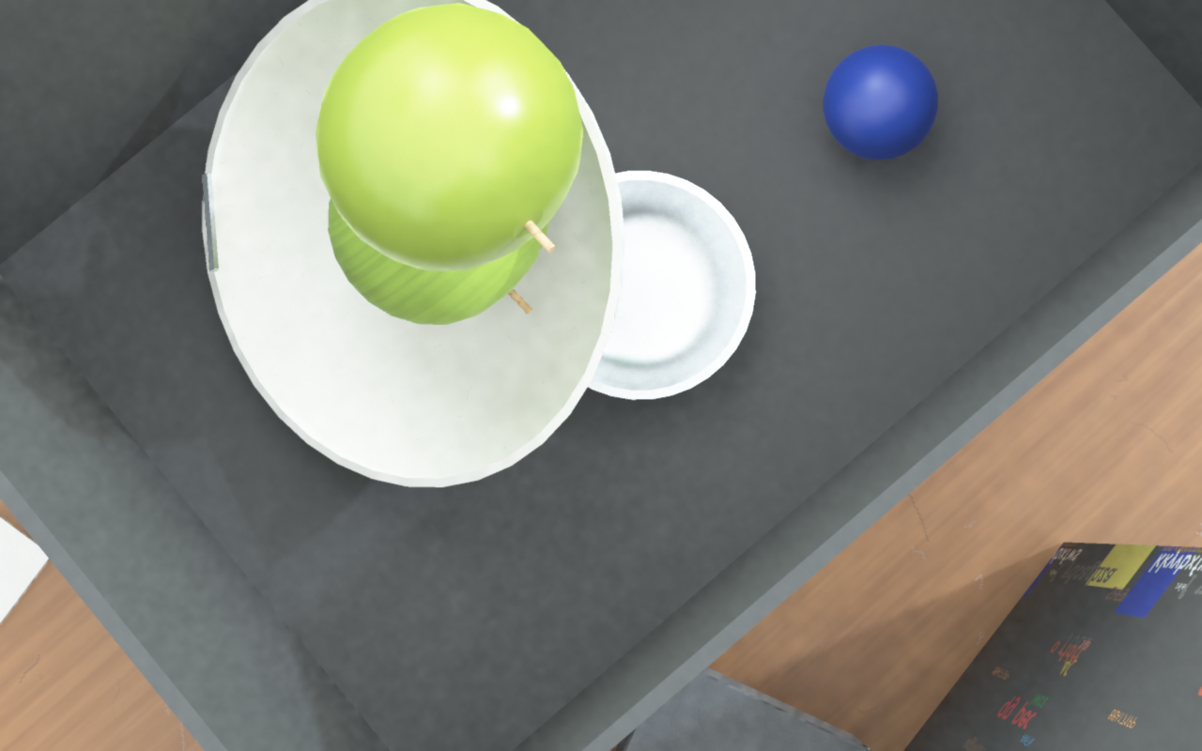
Q: If I'm looking through this camera, how far away is the ball located at column 880, row 102?
A: 55 centimeters
Q: If I'm looking through this camera, how far away is point column 160, row 453?
A: 58 centimeters
Q: If I'm looking through this camera, how far away is point column 856, row 512?
A: 42 centimeters
Q: If I'm looking through this camera, how far away is point column 675, row 708?
A: 54 centimeters
Q: If I'm looking through this camera, how far away is point column 986, row 262?
A: 59 centimeters
Q: If I'm looking through this camera, how far away is point column 747, row 570?
A: 51 centimeters
Q: the camera and point column 257, row 664 less than 70 centimeters apart? Yes or no?
A: yes
Q: How much distance separates the camera from point column 549, row 291?
A: 55 centimeters
